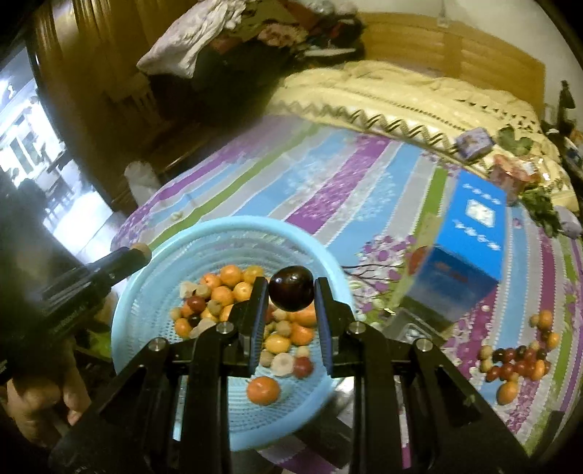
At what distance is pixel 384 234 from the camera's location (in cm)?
41.9

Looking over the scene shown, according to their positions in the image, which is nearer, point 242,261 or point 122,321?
point 122,321

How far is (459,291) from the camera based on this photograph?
0.176 metres

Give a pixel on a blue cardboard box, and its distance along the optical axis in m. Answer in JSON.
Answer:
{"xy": [466, 248], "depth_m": 0.162}

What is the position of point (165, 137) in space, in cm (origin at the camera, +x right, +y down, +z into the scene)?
(-79.2, -61.2, 121.0)

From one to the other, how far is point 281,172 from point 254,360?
0.566 meters

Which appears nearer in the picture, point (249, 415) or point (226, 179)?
point (249, 415)

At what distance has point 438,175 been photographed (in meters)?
0.506

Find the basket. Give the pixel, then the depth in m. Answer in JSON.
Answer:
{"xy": [146, 292], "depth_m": 0.318}

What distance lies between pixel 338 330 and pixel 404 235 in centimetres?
39.6

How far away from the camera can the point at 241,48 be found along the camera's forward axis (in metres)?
0.893

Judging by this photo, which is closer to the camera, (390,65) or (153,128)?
(390,65)

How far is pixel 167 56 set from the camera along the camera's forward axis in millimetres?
775

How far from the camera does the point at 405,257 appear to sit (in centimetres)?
37.6

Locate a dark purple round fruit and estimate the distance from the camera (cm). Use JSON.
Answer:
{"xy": [290, 292], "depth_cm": 11.6}

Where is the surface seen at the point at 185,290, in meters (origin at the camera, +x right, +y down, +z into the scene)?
(-0.184, 0.106, 0.364)

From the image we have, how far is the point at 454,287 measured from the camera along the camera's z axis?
0.587ft

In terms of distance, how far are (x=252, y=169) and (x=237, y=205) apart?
0.149 meters

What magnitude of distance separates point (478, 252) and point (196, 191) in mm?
656

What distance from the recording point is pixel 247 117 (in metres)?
1.056
